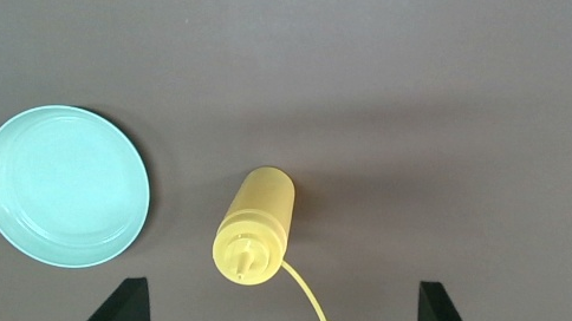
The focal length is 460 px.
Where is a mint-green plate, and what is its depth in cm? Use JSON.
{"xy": [64, 187], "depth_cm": 55.1}
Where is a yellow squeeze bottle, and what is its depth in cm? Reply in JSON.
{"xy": [253, 231], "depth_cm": 39.0}
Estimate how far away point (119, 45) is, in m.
0.525
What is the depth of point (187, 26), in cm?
52.0
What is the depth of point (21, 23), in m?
0.522
